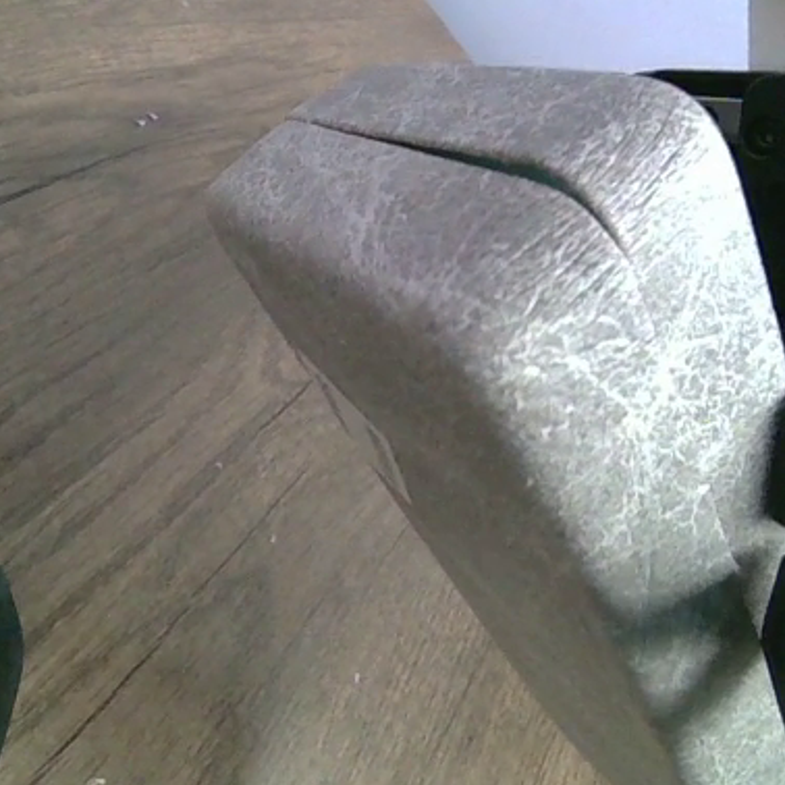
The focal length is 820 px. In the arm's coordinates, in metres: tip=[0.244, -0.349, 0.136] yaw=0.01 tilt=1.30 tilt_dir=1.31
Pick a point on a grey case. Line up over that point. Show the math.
Grey case: at (505, 260)
Going straight down, the gripper lands at: (391, 610)
Gap right in the image ≈ -0.026 m (as if seen from straight overhead; perspective puts the point's pixel right of the landing spot)
Gap up in the image ≈ 0.009 m
Image right, in the arm's axes = (cos(yaw), sin(yaw)) = (cos(0.01), sin(0.01)) = (1.000, 0.010)
Image up, in the arm's axes = (-sin(yaw), cos(yaw)) = (-0.010, 1.000)
Move = gap right × image right + gap up × image up = -0.026 × (1.000, 0.010) + 0.009 × (-0.010, 1.000) = (-0.026, 0.009) m
New position = tip + move = (0.244, -0.349) + (-0.026, 0.009) = (0.218, -0.340) m
Length of the move = √((-0.026)² + 0.009²) = 0.028 m
Lined up before moving (within 0.02 m)? 0.028 ≥ 0.02, so no
